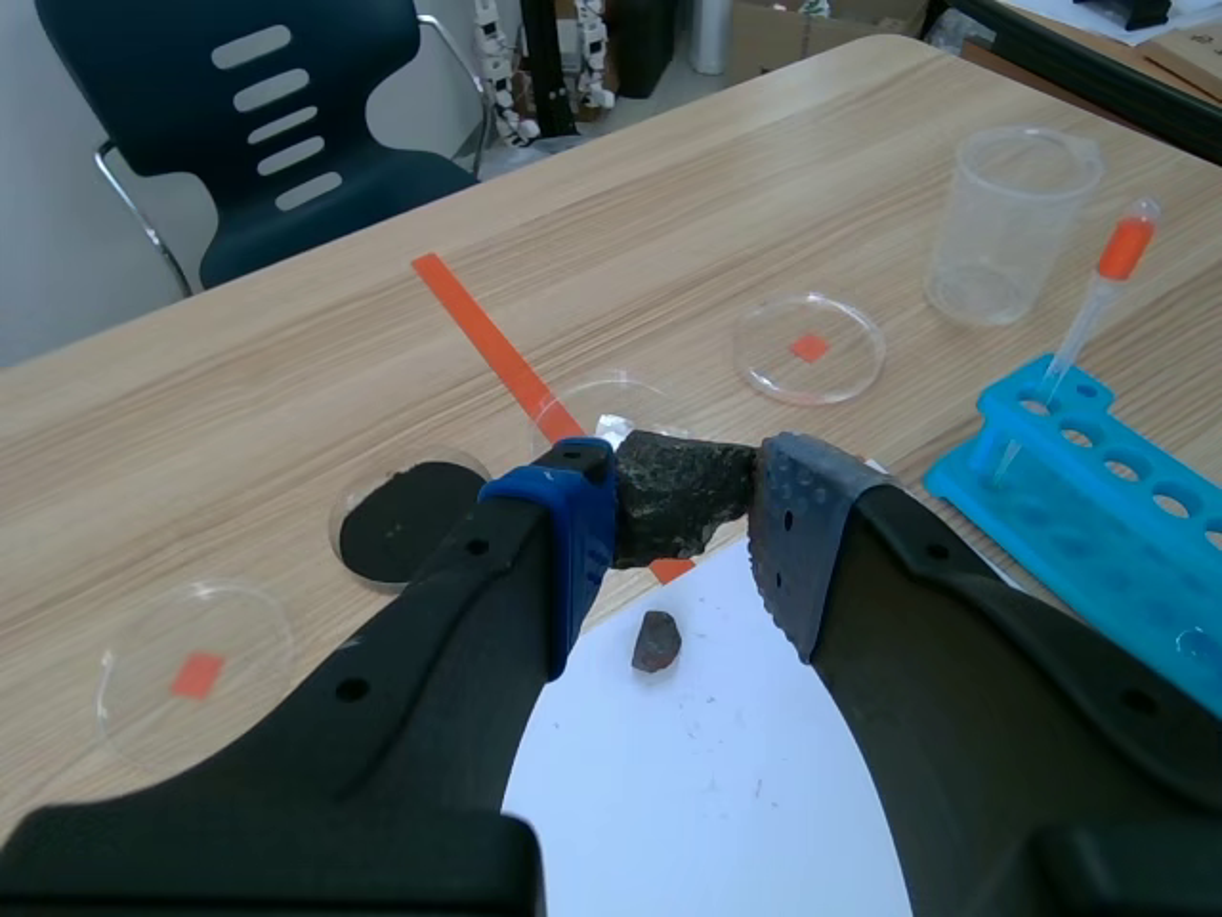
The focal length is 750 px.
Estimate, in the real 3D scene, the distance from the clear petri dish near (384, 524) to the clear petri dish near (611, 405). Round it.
6 inches
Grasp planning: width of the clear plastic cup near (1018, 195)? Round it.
3 inches
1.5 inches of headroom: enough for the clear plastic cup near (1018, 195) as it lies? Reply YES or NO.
NO
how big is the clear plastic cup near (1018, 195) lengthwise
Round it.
4 inches
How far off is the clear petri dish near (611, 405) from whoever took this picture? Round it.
17 inches
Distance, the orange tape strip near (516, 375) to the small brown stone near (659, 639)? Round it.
8 inches
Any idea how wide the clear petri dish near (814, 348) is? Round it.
4 inches
